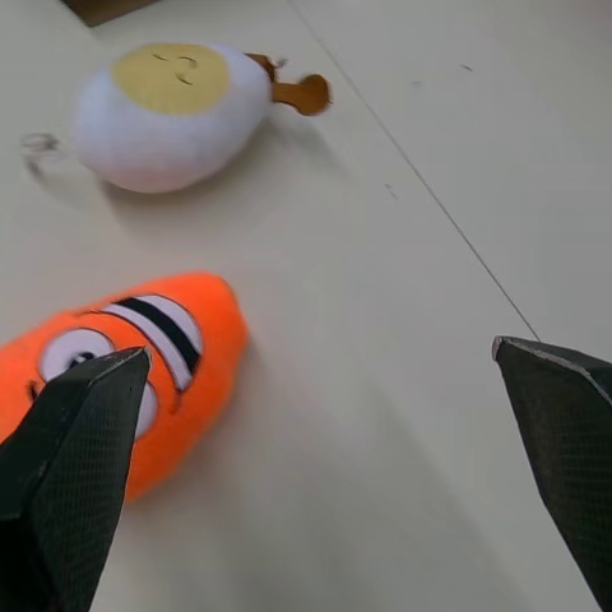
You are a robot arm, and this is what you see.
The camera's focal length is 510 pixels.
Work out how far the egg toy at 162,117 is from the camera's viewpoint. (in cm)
The depth is 20.9 centimetres.
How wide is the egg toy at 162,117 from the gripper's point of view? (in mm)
Approximately 59 millimetres.
